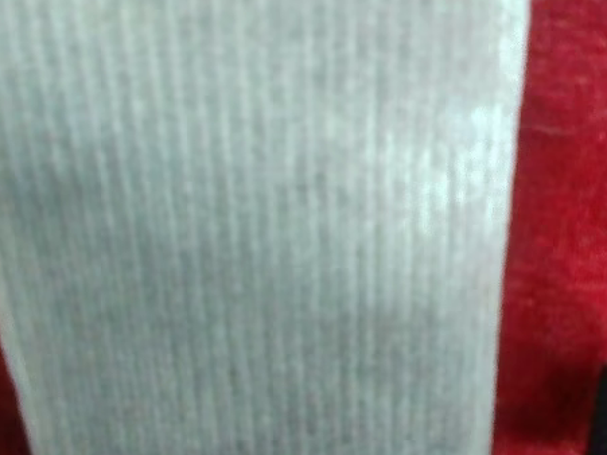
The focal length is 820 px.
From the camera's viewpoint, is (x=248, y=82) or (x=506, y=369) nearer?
(x=248, y=82)

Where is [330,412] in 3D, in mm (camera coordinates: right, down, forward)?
(4, 28, 124)

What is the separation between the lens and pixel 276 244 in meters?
0.115

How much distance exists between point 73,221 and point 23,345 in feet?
0.073

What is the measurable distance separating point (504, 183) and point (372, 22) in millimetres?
30

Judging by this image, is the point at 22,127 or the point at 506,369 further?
the point at 506,369

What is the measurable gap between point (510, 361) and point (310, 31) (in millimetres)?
75

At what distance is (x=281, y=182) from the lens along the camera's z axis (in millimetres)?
112

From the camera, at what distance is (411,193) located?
114 millimetres

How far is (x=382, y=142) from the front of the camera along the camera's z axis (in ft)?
0.364

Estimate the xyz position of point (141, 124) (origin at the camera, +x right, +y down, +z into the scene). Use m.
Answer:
(-0.021, -0.013, 0.108)

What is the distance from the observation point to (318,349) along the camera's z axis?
0.120 metres

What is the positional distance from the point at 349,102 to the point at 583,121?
1.90 inches

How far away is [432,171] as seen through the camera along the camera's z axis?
11.3 centimetres

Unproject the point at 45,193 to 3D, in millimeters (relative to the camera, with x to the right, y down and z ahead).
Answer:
(-35, -5, 111)

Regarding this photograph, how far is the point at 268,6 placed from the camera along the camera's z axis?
0.343 feet

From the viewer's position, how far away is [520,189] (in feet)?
0.454

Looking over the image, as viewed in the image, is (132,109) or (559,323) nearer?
(132,109)

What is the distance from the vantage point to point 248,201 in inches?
4.42
